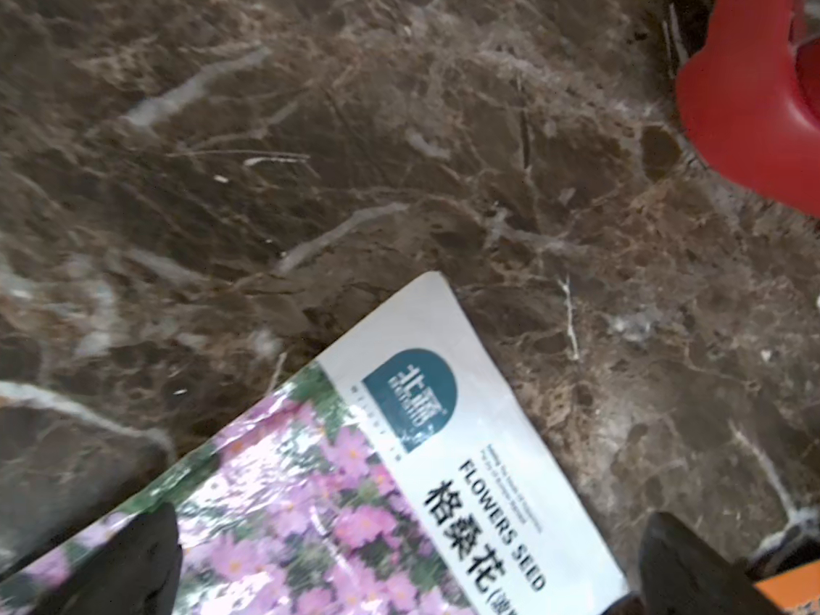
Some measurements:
Robot: what's my move to the orange-back packet seen at (818, 584) in my own frame, on all axes?
Right: 14.6 cm; down: 8.2 cm; forward: 4.2 cm.

How far are the tips of the gripper jaws from the purple-flower packet seen at (352, 510)?
4.7 cm.

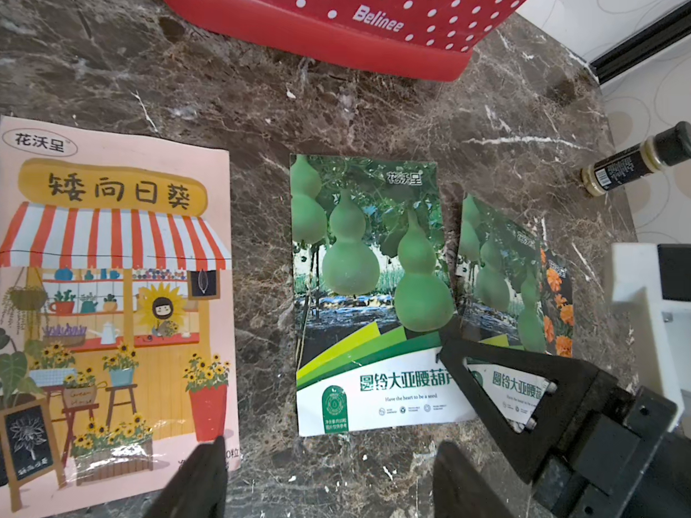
How far are the tips of the gripper jaws from the orange-flower packet seen at (560, 301)?
38.0 cm.

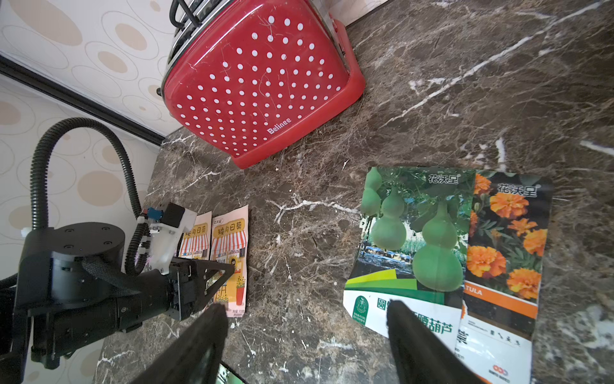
How far are the tips of the gripper jaws from the orange-flower packet seen at (508, 239)?
20.9 cm.

